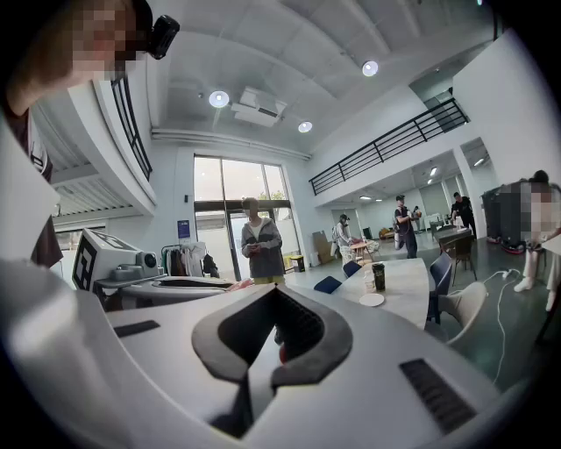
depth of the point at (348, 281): 1.08 m
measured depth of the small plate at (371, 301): 0.65 m
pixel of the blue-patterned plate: No blue-patterned plate in this image
